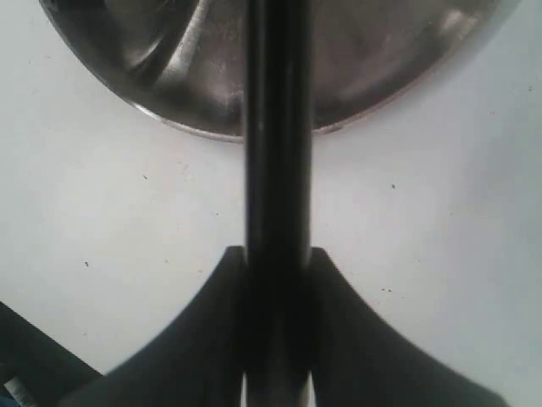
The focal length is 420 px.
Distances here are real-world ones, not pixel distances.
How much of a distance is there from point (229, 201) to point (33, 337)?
0.186 m

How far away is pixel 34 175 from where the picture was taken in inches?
10.96

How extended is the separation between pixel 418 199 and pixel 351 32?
92mm

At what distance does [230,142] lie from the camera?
0.787ft

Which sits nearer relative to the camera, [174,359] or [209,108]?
[174,359]

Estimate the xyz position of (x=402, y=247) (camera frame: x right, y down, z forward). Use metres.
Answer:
(0.072, 0.034, 0.226)

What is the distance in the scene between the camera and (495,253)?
8.47 inches

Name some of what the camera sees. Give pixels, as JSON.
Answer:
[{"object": "knife", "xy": [276, 152]}]

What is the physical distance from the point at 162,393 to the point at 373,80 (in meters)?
0.183

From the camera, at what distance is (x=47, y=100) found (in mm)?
265

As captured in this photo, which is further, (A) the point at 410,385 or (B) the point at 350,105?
(B) the point at 350,105

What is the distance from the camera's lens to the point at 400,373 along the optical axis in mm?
65

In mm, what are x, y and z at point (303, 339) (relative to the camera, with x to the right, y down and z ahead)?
(8, 38, 102)

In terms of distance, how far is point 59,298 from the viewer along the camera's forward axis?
29.2cm

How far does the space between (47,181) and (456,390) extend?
0.279 m

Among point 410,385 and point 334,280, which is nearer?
point 410,385

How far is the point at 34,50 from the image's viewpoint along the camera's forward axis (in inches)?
10.22

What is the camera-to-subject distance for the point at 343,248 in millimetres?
234
